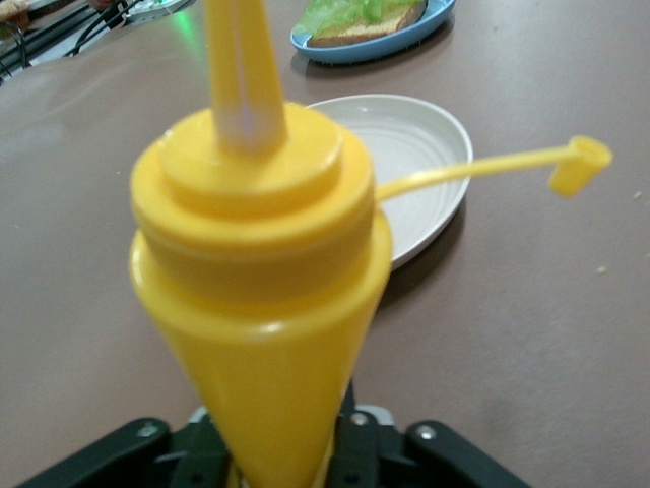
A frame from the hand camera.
How far away does the spot at (64, 384) sit from the point where this was shot? Report lengths in centimetres.

23.4 cm

Which sits closer to the camera, the spot at (406, 40) or the spot at (186, 329), in this frame?

the spot at (186, 329)

For the spot at (96, 218) and the spot at (633, 52), which is farther from the camera?

the spot at (96, 218)

In this image, which is closer: the spot at (541, 242) or the spot at (43, 355)?

the spot at (541, 242)

